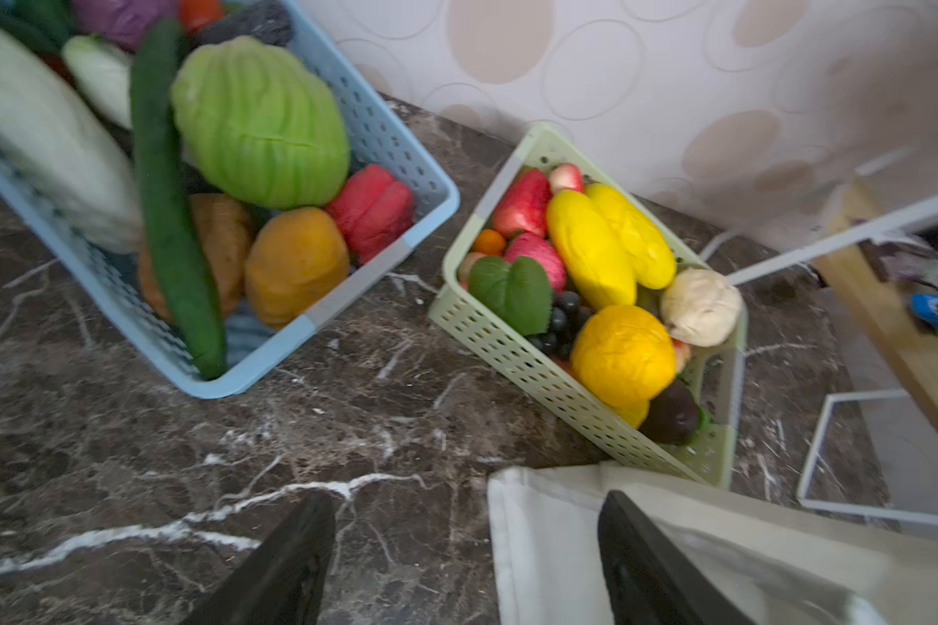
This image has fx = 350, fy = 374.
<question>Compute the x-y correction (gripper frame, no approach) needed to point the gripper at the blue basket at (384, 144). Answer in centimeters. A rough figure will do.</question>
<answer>6 cm to the left / 7 cm up</answer>
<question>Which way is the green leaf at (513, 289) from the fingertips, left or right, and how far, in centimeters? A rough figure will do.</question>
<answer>4 cm to the right</answer>
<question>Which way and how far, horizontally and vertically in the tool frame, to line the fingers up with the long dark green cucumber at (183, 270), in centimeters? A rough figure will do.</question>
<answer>15 cm to the left / 2 cm up</answer>
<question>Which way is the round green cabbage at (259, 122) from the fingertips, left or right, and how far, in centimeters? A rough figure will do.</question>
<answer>11 cm to the left</answer>
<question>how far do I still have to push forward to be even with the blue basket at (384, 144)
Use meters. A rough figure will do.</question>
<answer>approximately 0.26 m</answer>
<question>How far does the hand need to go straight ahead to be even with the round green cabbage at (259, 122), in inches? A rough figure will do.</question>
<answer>approximately 6 in</answer>
